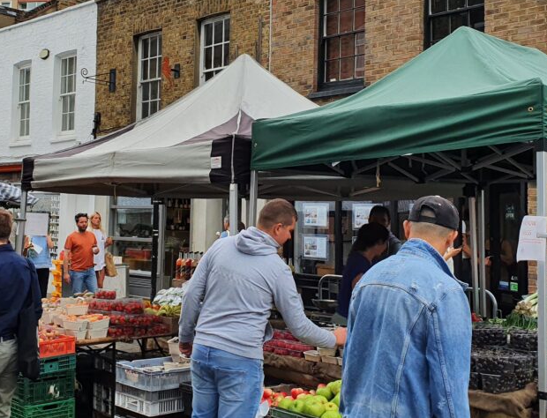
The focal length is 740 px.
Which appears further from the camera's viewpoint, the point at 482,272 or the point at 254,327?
the point at 482,272

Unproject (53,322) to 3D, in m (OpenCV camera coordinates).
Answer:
(-2.08, 1.08, 6.89)

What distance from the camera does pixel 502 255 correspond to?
1122 centimetres

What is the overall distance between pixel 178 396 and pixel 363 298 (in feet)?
8.69

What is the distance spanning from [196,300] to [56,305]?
425cm

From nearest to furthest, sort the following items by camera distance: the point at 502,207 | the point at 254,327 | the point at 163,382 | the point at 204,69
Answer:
the point at 254,327
the point at 163,382
the point at 502,207
the point at 204,69

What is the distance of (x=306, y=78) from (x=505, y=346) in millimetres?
8753

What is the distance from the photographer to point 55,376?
20.1ft

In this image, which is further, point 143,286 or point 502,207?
point 143,286

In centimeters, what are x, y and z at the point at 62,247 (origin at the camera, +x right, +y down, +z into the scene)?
(-529, 96, 1820)

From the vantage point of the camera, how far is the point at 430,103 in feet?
15.5

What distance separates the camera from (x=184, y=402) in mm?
5370

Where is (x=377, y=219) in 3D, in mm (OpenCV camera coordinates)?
(1012, 97, 7412)

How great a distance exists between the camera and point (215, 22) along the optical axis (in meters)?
14.9

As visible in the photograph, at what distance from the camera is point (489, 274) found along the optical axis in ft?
37.1

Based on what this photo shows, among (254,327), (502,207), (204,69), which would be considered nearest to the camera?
(254,327)

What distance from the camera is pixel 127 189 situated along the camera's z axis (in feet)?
32.1

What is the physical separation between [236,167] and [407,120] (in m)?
1.55

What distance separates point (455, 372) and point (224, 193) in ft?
24.0

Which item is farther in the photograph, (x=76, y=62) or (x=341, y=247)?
(x=76, y=62)

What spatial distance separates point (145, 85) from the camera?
16.3m

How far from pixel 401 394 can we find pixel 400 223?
9.87 metres

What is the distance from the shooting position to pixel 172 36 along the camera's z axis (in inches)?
606
